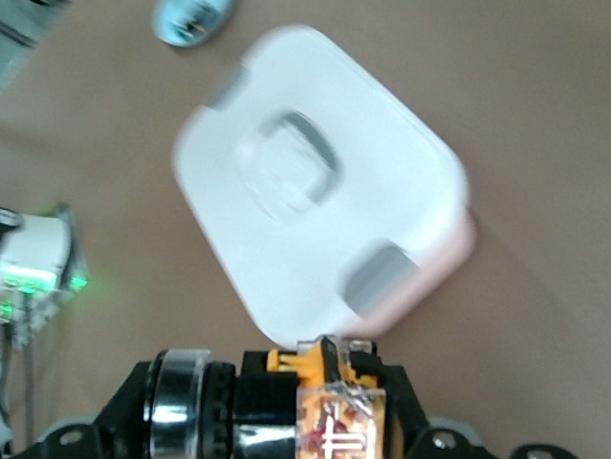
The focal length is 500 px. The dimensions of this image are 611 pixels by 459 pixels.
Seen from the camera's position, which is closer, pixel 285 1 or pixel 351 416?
pixel 351 416

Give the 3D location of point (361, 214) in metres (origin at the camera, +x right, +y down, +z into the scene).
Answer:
(0.049, -0.013, 0.437)

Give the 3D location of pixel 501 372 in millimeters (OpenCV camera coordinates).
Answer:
(192, 140, 494)

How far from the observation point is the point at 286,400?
5.35 inches

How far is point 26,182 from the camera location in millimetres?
1095

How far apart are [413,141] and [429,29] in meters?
0.298

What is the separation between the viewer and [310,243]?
0.459 metres

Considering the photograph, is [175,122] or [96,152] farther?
[96,152]

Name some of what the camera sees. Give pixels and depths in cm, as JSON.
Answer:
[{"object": "box", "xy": [324, 202], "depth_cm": 46.2}, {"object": "switch", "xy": [324, 436], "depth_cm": 13.6}]

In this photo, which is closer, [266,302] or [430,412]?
[266,302]

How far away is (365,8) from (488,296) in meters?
0.451

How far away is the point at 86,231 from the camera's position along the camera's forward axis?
3.015 feet

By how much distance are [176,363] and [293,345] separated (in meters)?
0.306

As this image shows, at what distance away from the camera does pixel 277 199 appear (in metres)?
0.493

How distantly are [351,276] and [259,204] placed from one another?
0.435ft

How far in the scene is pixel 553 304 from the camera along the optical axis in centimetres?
48.6

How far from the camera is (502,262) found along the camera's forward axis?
20.47 inches

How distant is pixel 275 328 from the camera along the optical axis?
45.3cm
